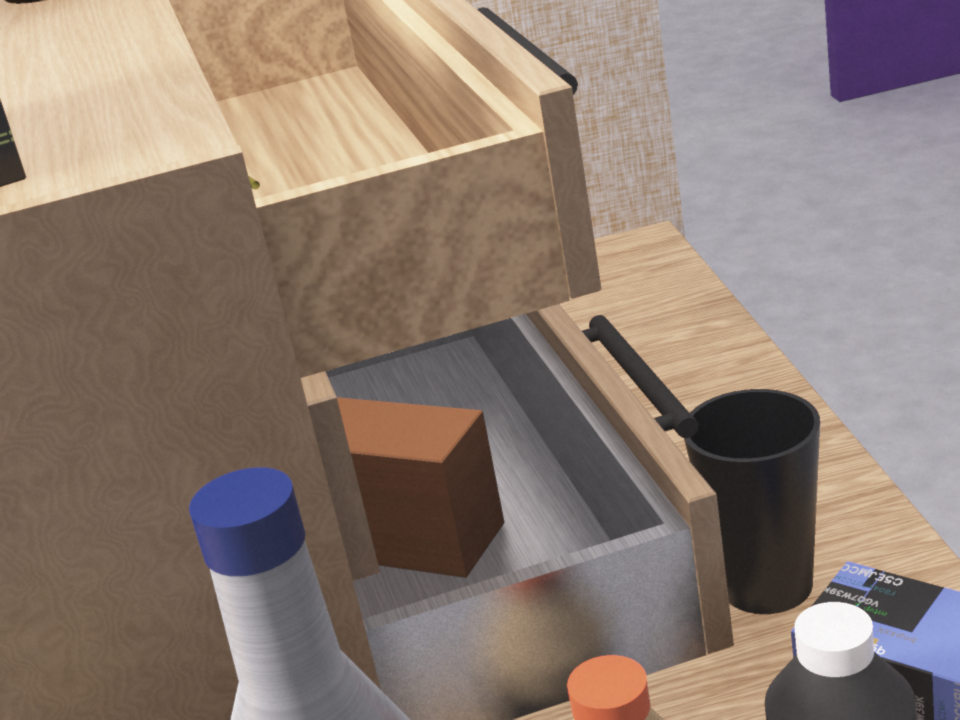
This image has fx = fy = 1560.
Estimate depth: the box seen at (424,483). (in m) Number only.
0.710
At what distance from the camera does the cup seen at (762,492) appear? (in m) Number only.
0.780
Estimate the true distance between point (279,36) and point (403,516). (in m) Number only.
0.279
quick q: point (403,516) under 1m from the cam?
Yes.
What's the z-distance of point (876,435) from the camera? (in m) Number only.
2.387
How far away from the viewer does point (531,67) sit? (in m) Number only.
0.553
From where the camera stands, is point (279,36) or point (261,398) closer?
point (261,398)
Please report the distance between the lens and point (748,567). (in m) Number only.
0.811
